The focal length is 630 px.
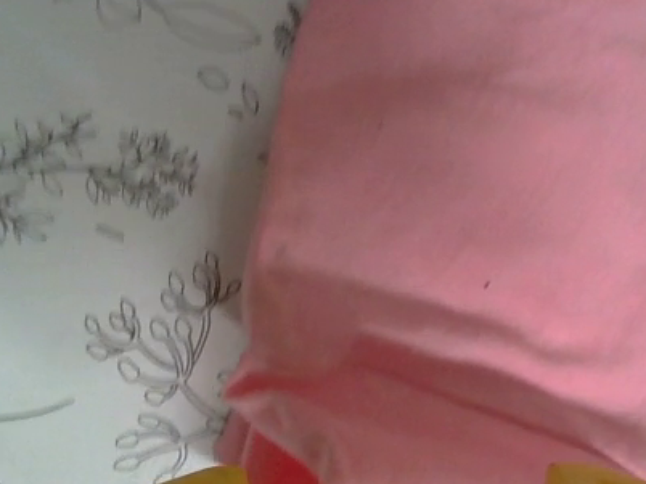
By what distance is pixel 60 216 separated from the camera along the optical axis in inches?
5.40

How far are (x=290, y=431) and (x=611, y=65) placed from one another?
132mm

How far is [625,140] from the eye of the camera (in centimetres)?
17.3

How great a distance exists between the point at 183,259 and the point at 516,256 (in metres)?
0.087

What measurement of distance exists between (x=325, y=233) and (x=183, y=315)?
0.123 ft

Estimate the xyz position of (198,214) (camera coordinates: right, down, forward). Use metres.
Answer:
(-0.028, -0.006, 0.144)

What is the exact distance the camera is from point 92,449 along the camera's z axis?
143 mm

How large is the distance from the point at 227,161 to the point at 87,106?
0.030 m

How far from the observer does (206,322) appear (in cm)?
14.7

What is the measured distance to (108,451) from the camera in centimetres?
14.4

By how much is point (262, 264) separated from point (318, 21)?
0.189 ft

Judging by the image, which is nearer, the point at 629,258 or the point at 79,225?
the point at 79,225

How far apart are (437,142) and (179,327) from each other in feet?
0.253

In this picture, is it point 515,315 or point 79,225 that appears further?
point 515,315

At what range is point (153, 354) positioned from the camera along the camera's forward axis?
145 millimetres

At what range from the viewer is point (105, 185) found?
0.139 metres

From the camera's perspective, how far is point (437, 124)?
0.157 m

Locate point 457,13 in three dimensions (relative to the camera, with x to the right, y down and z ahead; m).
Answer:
(0.034, -0.057, 0.156)

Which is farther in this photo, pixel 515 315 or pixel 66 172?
pixel 515 315

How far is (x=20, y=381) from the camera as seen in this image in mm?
138

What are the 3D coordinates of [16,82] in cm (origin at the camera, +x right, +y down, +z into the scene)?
(-6.1, -3.2, 13.3)
